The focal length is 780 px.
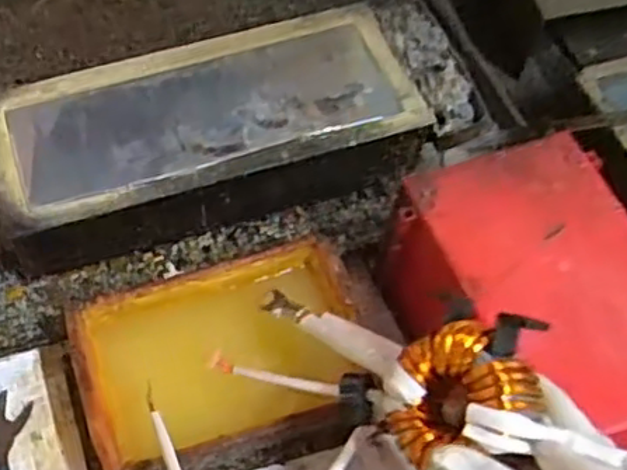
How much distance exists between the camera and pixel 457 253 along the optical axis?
0.54 meters

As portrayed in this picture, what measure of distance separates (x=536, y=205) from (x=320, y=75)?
8.10 inches

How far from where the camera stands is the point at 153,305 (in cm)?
55.2

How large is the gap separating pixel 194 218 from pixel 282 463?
19.8 cm

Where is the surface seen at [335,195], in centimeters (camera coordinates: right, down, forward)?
(1.7, -3.3, 67.8)

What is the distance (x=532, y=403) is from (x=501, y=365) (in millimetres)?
28

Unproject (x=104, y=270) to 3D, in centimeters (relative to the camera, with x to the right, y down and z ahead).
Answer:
(-17.3, 2.9, 62.8)

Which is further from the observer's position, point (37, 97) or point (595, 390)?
point (37, 97)

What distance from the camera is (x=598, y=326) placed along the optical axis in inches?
20.74

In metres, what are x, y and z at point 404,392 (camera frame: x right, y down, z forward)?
(0.046, 0.083, 0.418)

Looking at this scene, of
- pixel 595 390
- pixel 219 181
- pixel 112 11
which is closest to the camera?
pixel 595 390

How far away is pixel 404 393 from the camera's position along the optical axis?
0.42 metres

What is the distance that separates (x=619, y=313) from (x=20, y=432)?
0.42 meters

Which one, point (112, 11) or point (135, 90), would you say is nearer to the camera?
point (135, 90)

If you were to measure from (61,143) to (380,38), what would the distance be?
0.28 metres

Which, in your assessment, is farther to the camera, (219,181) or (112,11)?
(112,11)

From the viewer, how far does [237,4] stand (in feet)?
2.61

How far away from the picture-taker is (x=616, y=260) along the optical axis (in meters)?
0.53

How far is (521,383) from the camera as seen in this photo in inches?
15.85

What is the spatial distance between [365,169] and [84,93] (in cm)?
24.1

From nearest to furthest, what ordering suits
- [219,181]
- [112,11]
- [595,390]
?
[595,390] < [219,181] < [112,11]

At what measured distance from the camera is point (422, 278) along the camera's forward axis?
0.56 m

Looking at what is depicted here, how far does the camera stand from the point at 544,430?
38.4 cm
